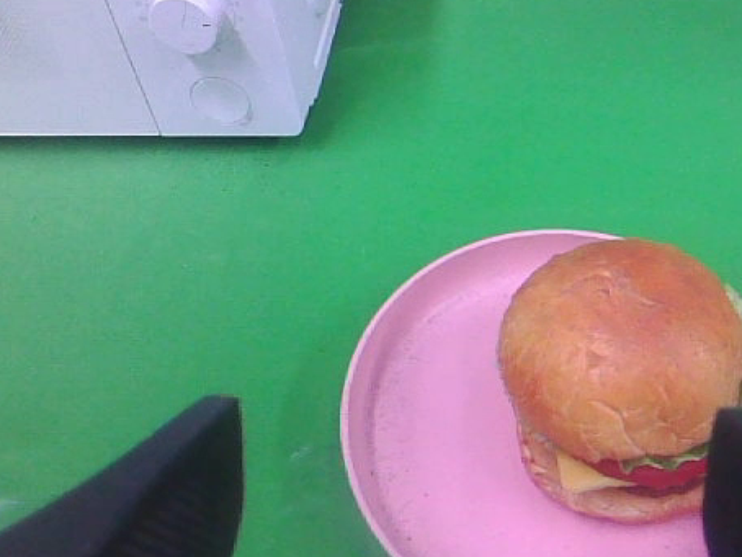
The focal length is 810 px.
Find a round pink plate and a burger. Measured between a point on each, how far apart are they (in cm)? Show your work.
Round pink plate: pixel (433, 458), depth ≈ 38.3 cm
Burger: pixel (621, 356), depth ≈ 30.8 cm
Offset across the image ≈ 9.5 cm
Depth offset = 38.3 − 30.8 = 7.5 cm
Total distance = √(offset across the image² + depth offset²) = √(9.5² + 7.5²) = 12.1 cm
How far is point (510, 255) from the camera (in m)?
0.443
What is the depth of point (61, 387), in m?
0.425
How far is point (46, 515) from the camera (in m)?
0.079
